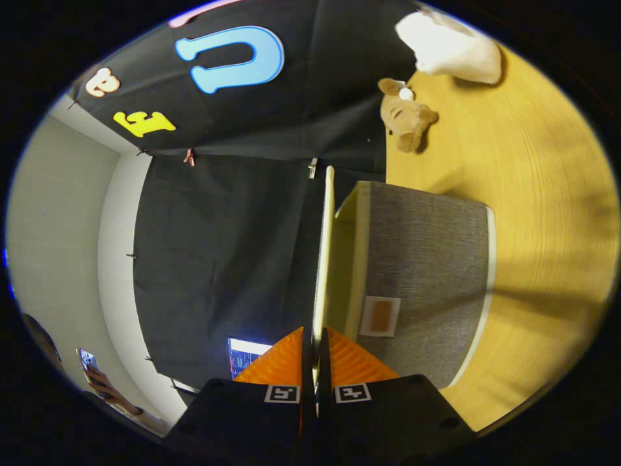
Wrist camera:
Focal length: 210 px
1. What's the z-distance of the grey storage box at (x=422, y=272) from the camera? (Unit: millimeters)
~159 millimeters.
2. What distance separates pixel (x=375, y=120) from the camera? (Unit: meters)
~0.678 meters.
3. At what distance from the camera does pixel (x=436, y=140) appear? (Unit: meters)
~0.309 meters.
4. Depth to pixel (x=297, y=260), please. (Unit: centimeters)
~101.6 centimeters.
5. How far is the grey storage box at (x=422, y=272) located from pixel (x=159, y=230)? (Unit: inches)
~57.3 inches.
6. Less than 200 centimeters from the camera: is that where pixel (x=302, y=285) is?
Yes.
